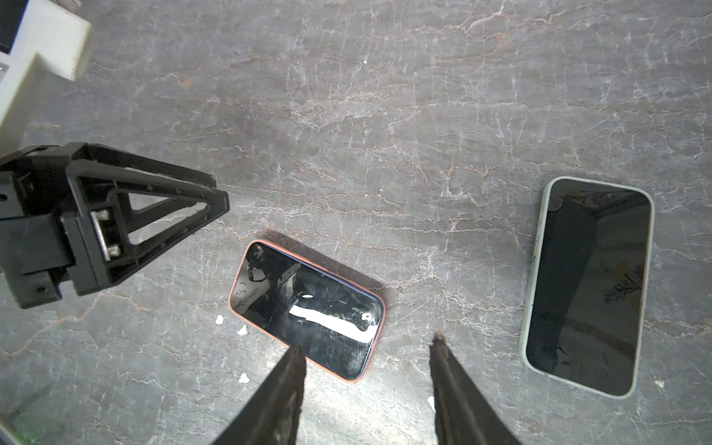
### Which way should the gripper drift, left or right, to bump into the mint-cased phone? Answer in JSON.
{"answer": "right"}

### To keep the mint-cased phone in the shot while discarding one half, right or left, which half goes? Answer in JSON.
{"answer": "left"}

